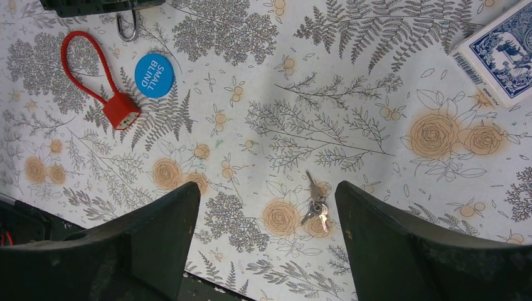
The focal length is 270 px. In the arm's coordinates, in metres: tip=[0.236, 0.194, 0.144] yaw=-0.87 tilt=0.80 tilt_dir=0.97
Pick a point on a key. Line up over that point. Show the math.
Key: at (324, 207)
Where the gripper would land: (303, 157)
Offset right in the picture ≈ 0.021 m
Offset up in the picture ≈ -0.052 m
Picture right, in the arm's axes = (cos(yaw), sin(yaw)) = (cos(-0.87), sin(-0.87)) = (0.645, -0.764)
Picture up, in the arm's axes = (-sin(yaw), cos(yaw)) = (0.764, 0.645)
Move = offset right * picture right + offset up * picture up = 0.021 * (0.645, -0.764) + (-0.052) * (0.764, 0.645) = (-0.026, -0.050) m
Goal = tip + move = (0.236, 0.194) + (-0.026, -0.050) = (0.210, 0.144) m
Distance to move = sqrt((-0.026)^2 + (-0.050)^2) = 0.056 m
Lined up to begin with (within 0.02 m)? 0.056 >= 0.02, so no
